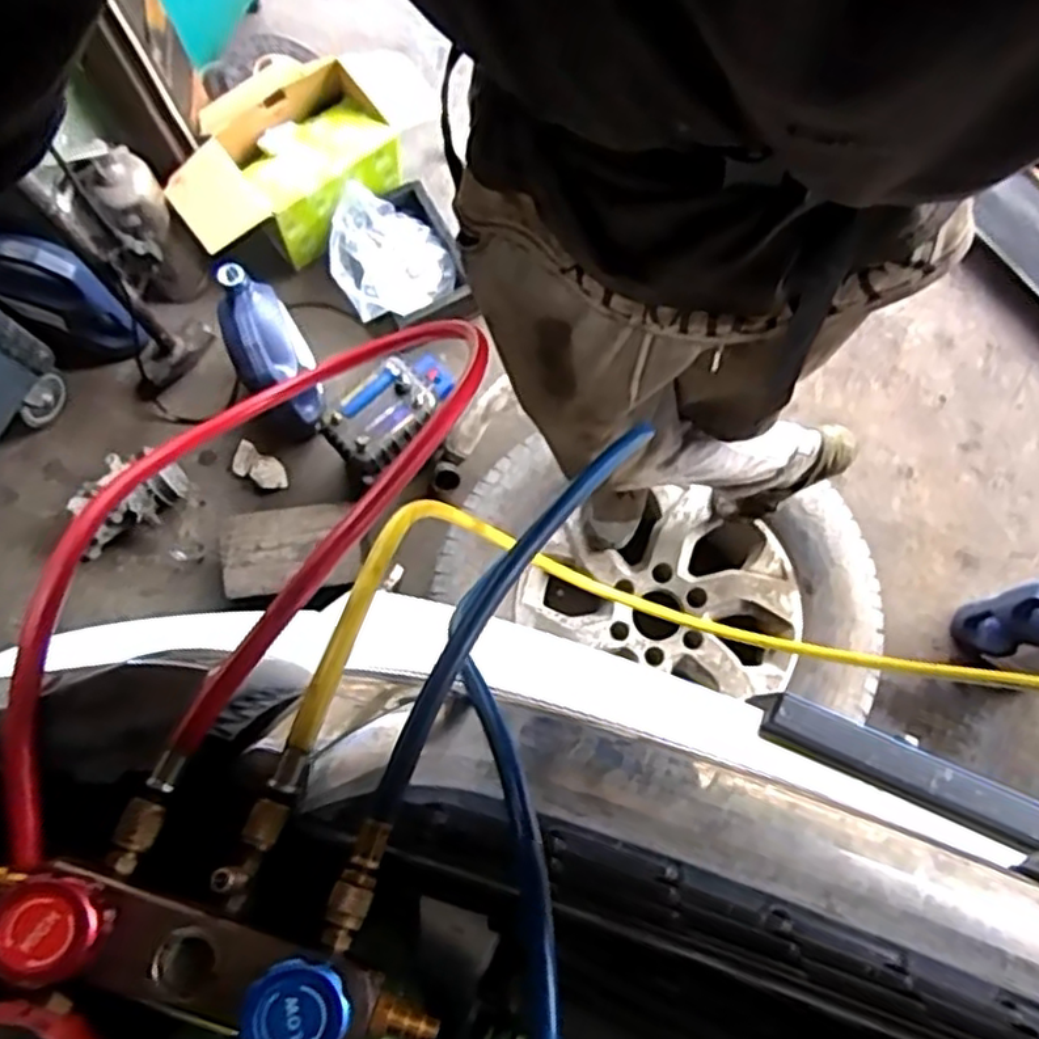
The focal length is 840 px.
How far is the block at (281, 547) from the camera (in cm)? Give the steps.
Endpoints: (220, 564), (359, 546)
Actual span ~ 23.5 cm
Apparent span = sqrt((359 - 220)**2 + (564 - 546)**2) = 140 px
Depth = focal length * actual span / apparent span = 840 * 23.5 / 140 = 141.0 cm
